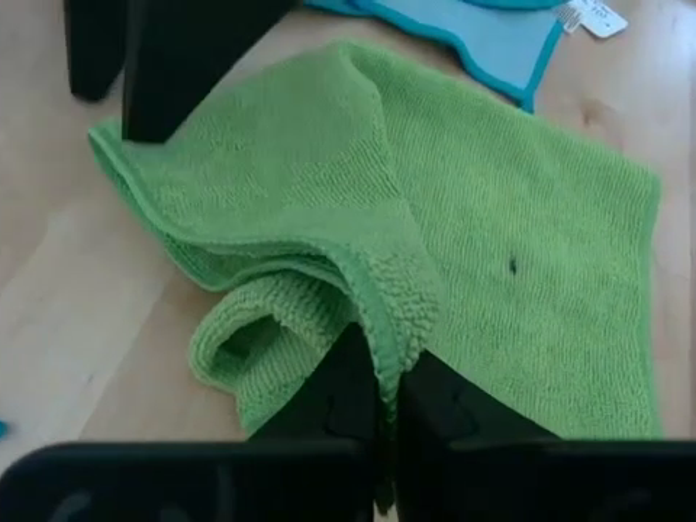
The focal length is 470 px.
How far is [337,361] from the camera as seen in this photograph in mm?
84

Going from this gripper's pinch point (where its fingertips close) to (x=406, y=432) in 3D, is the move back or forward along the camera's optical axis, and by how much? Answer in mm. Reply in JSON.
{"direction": "back", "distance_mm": 34}

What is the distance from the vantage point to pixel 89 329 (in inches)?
6.23

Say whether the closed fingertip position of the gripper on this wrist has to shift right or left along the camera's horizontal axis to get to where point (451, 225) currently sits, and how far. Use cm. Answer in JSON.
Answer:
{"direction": "right", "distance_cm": 4.0}

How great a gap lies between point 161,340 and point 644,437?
19.8 cm

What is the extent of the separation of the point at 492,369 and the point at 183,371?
119 millimetres

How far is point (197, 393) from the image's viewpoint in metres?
0.161

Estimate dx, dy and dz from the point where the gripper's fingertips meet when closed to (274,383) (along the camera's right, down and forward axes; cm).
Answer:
(-2.8, 1.6, 2.9)

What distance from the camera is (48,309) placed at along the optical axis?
0.157 m

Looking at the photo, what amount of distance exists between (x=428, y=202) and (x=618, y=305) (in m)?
0.101

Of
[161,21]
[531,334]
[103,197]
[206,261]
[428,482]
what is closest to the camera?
[428,482]

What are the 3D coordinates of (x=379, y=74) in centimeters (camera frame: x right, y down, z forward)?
(1.3, -8.2, 20.8)

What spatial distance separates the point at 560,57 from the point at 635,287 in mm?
154

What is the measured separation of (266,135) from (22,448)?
0.433 feet

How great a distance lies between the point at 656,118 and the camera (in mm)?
299

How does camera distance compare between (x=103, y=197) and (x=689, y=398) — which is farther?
(x=689, y=398)

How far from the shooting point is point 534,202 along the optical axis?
22.8 cm

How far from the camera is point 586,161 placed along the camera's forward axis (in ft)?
0.806

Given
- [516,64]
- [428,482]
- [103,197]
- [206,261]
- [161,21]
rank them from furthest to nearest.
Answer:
[516,64], [103,197], [206,261], [161,21], [428,482]

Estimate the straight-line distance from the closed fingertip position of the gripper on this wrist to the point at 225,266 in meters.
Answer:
0.063

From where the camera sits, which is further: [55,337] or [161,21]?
[55,337]

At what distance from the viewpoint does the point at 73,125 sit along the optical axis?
185mm

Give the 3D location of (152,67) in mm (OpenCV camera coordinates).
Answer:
(-57, -57, 135)

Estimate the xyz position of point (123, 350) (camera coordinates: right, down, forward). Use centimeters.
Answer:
(-7.8, 3.1, 15.9)

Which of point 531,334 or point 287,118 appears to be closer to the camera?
point 287,118

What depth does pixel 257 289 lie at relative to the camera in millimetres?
124
